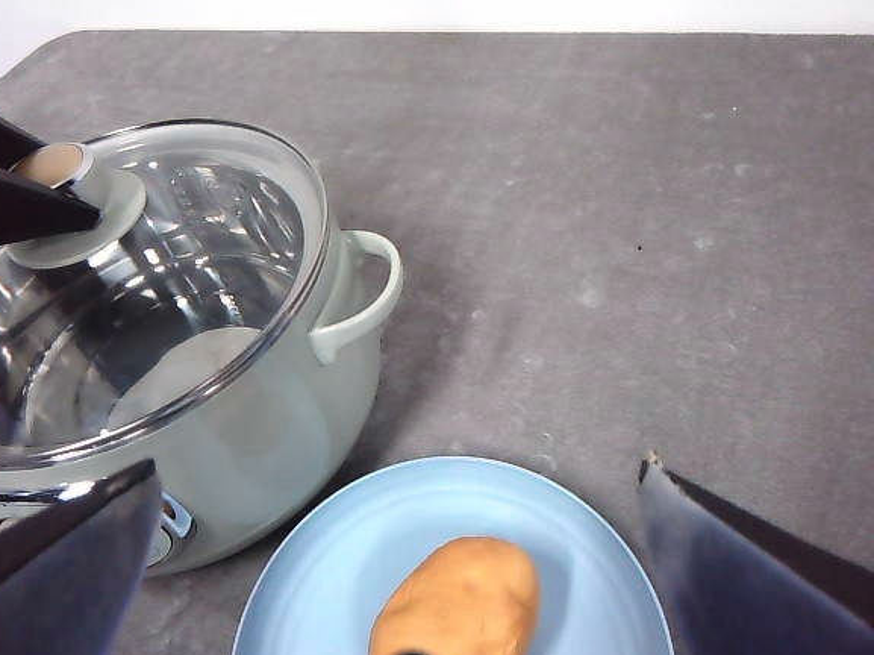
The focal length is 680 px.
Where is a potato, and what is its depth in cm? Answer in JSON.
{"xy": [458, 613], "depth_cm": 28.6}
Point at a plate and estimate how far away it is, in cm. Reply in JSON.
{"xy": [602, 593], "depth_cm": 33.3}
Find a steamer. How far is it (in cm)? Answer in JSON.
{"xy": [285, 425], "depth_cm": 32.8}
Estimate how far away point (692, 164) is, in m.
0.522
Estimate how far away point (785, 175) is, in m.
0.497
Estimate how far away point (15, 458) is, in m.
0.285
